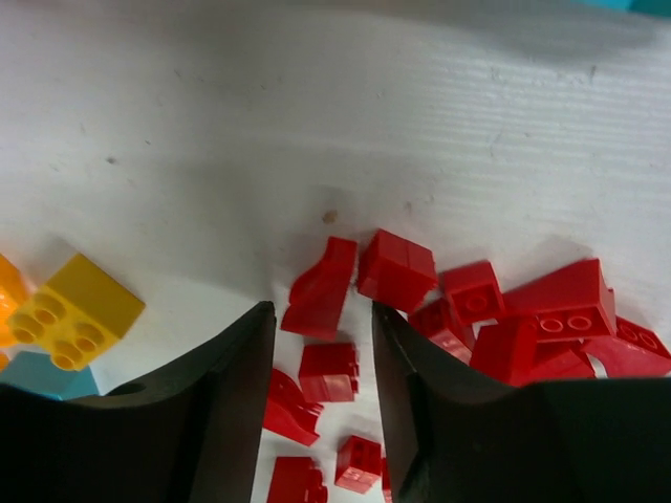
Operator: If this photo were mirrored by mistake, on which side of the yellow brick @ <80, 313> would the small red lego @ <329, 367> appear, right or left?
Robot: left
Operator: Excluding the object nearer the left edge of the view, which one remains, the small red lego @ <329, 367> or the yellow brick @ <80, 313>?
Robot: the small red lego
